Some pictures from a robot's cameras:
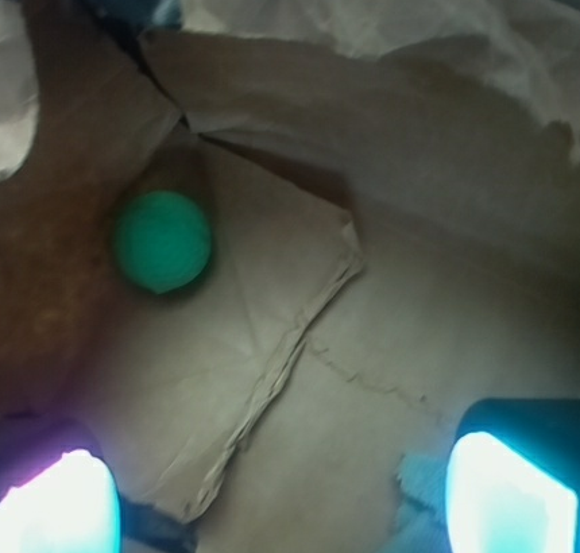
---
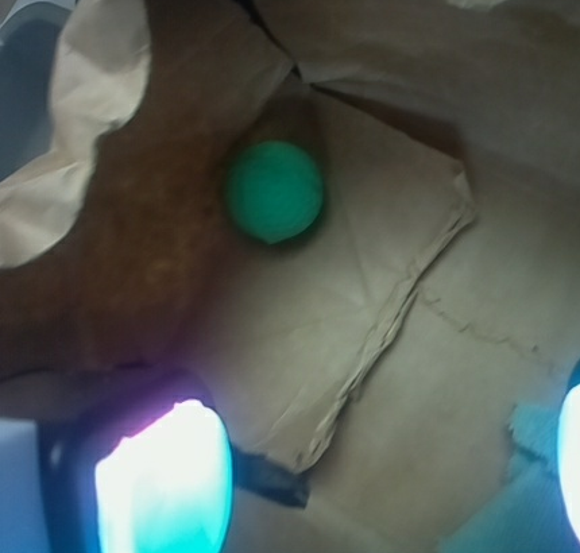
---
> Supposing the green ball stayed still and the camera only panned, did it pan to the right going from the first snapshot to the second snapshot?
no
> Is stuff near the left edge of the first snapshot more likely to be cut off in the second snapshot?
no
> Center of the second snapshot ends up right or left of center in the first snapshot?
left
